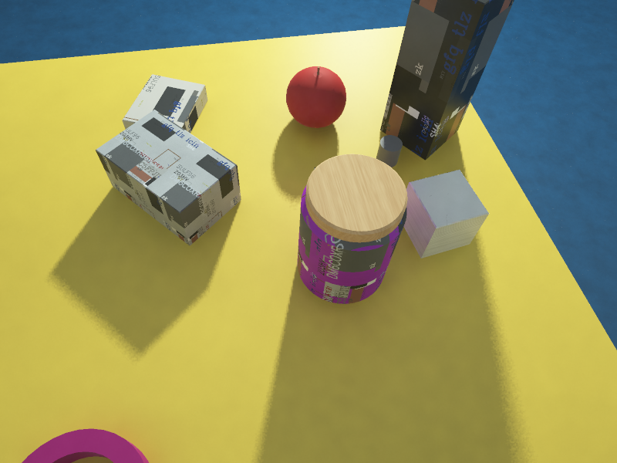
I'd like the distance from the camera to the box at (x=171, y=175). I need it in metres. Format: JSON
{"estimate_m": 0.462}
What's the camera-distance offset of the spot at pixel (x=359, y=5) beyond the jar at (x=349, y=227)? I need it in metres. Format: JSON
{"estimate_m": 1.744}
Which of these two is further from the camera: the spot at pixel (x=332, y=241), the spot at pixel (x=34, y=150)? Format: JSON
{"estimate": "spot at pixel (x=34, y=150)"}
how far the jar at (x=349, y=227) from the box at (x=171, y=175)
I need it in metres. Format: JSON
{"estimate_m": 0.202}
